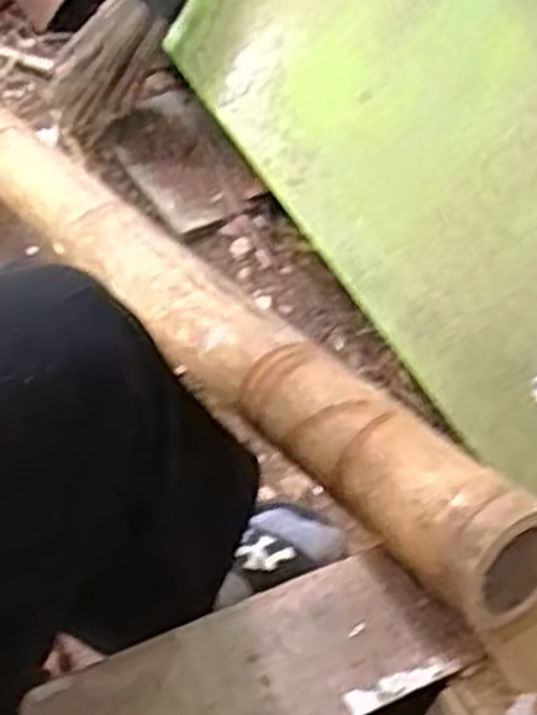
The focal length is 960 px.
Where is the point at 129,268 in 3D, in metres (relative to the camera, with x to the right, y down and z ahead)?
(-0.105, -0.066, 0.722)

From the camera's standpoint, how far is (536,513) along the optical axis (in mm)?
466

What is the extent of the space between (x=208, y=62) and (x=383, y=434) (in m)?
0.858

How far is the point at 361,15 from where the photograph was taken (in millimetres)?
1076

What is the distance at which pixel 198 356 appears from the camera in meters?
0.638

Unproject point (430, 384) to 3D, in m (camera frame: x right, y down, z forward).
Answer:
(0.159, 0.028, 0.956)

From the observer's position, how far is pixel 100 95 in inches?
49.55

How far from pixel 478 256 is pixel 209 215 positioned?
1.262ft

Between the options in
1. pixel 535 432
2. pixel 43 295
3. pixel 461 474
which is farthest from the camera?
pixel 535 432

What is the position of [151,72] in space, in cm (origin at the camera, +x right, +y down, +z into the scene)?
(-16.6, -40.0, 137.8)

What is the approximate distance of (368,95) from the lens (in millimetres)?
1064

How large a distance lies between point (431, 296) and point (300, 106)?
0.304 meters

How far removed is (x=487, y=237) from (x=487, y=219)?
1.8cm

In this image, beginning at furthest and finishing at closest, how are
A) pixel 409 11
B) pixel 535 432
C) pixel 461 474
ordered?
pixel 409 11 → pixel 535 432 → pixel 461 474

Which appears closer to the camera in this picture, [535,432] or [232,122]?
[535,432]

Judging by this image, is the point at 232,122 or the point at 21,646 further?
the point at 232,122

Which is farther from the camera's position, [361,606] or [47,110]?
[47,110]

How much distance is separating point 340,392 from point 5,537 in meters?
0.224

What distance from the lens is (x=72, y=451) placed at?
1.316 feet

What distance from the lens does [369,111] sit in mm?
1063

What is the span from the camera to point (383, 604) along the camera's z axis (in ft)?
1.710

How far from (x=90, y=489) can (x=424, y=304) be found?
2.008 ft

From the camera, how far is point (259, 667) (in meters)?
0.491
